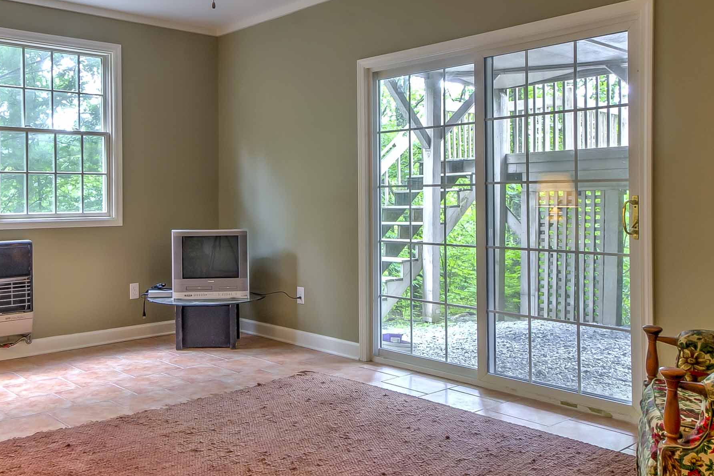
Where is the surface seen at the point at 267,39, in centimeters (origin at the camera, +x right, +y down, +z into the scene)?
(-69, -151, 531)

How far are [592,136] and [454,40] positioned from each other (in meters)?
0.99

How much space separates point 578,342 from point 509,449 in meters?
0.85

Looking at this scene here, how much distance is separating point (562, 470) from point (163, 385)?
2222 millimetres

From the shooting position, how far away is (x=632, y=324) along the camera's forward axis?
3523 mm

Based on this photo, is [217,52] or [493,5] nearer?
[493,5]

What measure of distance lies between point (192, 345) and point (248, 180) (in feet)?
4.52

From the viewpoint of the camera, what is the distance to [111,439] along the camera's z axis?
311 centimetres

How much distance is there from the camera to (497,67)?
3964 millimetres

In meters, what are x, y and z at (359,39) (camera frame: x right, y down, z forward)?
(0.00, -1.29, 4.63)

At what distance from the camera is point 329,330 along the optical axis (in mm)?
4940

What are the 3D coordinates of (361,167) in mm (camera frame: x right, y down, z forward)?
(7, -460, 4615)

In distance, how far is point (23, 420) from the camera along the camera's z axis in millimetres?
3362

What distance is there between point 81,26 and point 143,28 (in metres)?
0.50

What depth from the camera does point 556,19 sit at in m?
3.66

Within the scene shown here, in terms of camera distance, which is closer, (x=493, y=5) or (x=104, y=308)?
(x=493, y=5)

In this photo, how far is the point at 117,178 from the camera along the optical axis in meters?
5.18

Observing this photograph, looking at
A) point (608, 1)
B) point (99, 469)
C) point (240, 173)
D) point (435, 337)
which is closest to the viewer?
point (99, 469)

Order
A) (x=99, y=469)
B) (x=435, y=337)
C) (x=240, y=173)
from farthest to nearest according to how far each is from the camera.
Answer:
(x=240, y=173), (x=435, y=337), (x=99, y=469)

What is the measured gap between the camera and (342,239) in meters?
4.80

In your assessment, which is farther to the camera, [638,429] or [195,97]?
[195,97]

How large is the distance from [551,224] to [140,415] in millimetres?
2302

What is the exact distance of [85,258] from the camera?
5.01 metres
